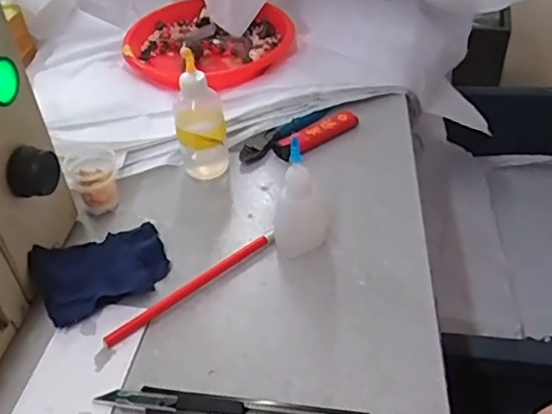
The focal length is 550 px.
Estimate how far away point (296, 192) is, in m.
0.351
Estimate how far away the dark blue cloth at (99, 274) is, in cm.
37.0
